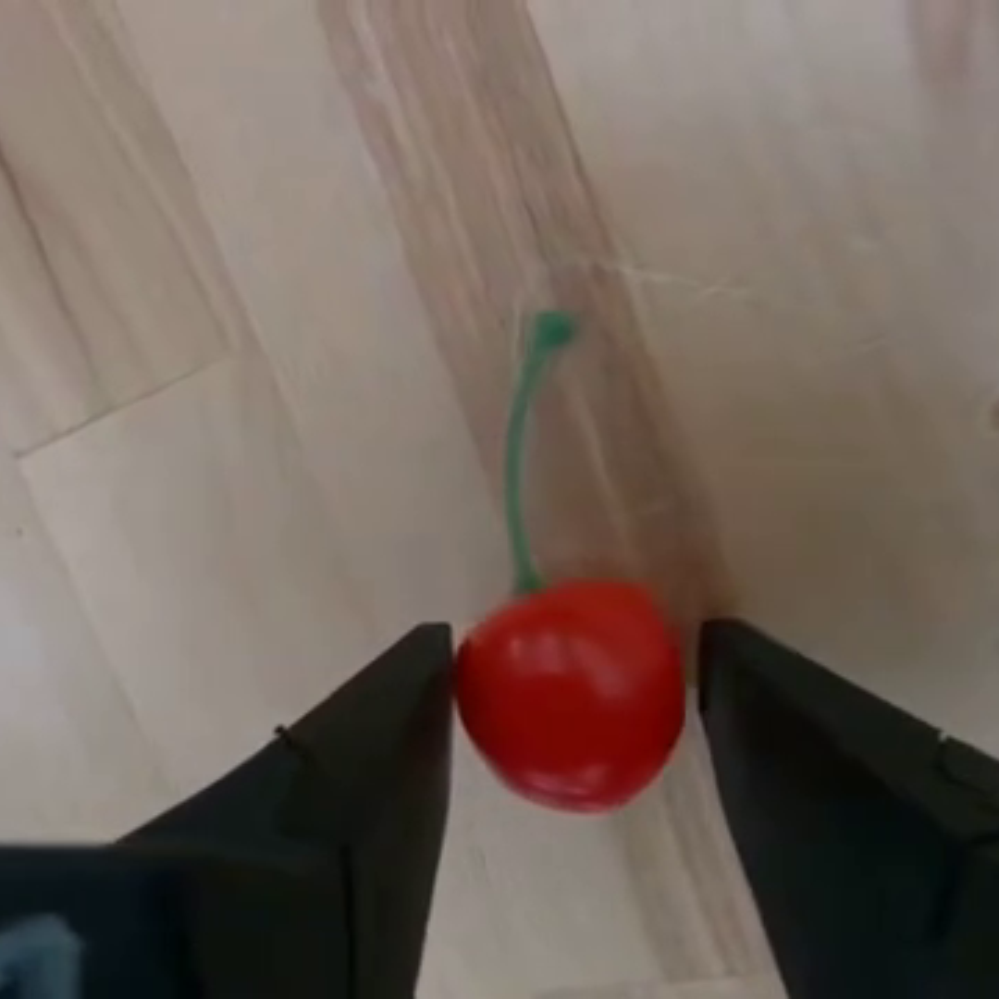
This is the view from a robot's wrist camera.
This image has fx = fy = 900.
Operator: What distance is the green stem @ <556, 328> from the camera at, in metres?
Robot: Depth: 0.10 metres.
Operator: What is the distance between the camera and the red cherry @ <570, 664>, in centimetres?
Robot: That's 9 centimetres.
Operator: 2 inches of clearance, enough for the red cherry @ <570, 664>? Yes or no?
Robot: yes
